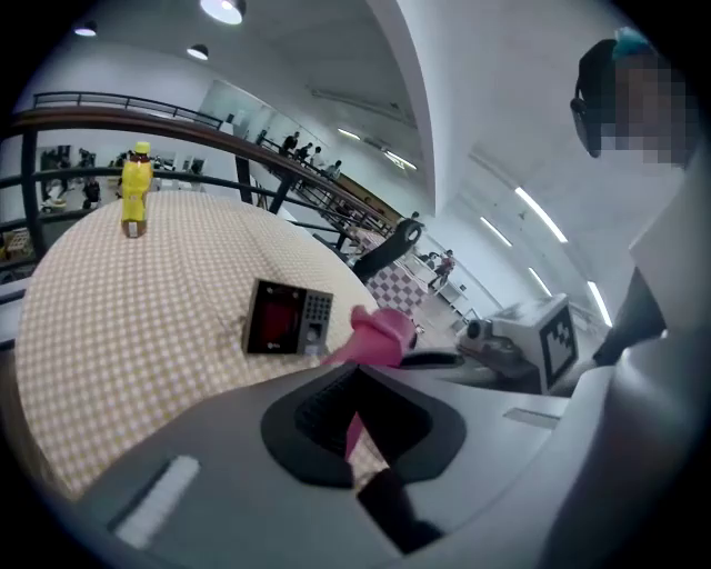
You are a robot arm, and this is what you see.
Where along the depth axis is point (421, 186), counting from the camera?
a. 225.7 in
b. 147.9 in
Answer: a. 225.7 in
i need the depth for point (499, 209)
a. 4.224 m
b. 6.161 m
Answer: a. 4.224 m
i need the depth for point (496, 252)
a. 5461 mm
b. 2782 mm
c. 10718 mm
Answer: a. 5461 mm
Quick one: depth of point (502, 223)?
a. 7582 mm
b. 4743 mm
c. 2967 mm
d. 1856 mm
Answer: b. 4743 mm
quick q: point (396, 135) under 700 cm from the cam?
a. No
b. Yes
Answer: b. Yes
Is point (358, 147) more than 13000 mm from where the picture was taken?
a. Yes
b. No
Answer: b. No
